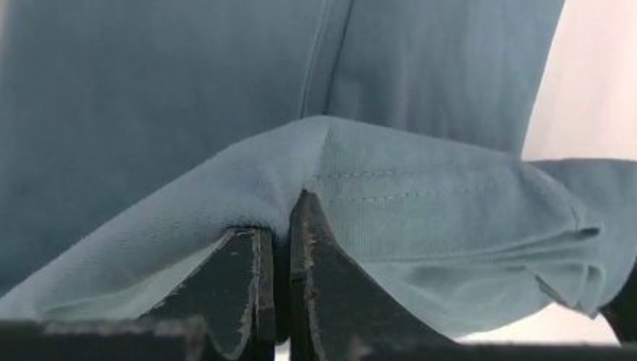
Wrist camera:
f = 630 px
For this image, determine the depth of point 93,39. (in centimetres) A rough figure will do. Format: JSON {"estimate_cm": 20}
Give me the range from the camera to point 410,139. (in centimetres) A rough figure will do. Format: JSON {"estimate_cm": 16}
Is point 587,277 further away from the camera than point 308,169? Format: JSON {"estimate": true}
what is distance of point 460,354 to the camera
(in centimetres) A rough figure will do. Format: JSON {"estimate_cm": 3}
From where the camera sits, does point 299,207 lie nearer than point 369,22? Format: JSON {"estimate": true}
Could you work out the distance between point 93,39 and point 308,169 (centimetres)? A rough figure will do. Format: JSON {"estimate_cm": 10}
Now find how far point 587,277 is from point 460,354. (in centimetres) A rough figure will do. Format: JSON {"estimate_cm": 18}
